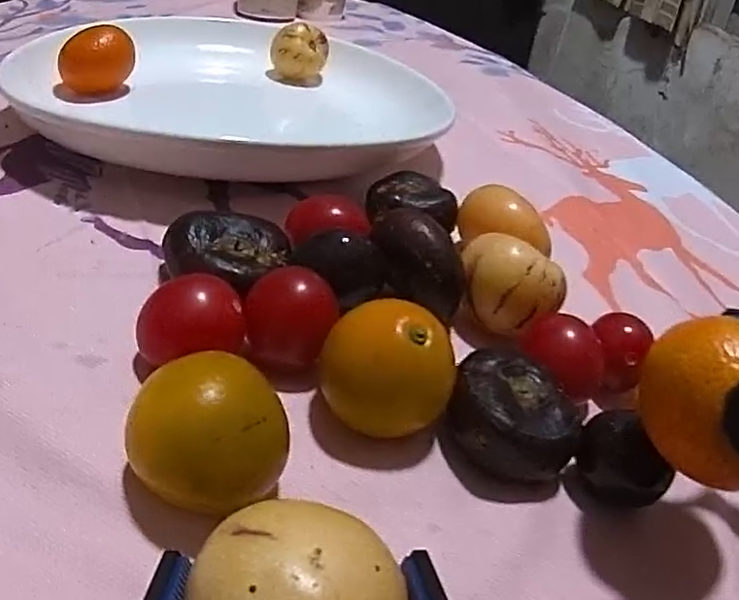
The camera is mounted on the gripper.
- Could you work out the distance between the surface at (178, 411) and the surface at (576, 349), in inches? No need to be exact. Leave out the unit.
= 5
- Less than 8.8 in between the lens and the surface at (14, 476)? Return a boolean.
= True
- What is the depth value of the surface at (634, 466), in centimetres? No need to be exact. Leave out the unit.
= 16
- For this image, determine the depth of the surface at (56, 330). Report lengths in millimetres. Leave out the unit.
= 169
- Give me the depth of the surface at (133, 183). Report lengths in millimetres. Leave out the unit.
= 254
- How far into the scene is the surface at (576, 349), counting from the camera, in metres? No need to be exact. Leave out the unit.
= 0.19
